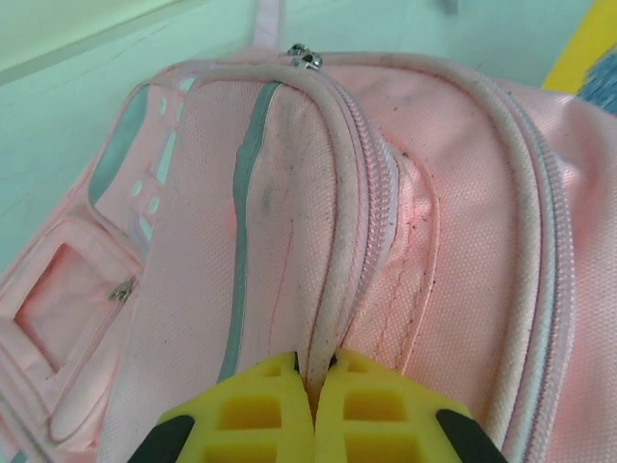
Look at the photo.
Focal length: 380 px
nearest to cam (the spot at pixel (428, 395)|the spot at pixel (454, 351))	the spot at pixel (428, 395)
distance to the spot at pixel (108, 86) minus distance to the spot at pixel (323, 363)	346 mm
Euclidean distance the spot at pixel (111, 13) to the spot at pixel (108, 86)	97 mm
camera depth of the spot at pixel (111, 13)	448 mm
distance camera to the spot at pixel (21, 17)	419 mm
